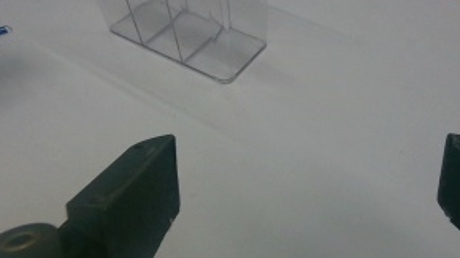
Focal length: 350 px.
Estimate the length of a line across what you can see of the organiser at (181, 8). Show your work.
Real size ≈ 13.3 cm
Edges: (103, 13), (267, 13)
Size in the image = 267 - 103 = 164 px
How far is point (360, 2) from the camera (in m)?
0.328
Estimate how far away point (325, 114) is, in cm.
24.0
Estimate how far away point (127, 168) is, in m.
0.077
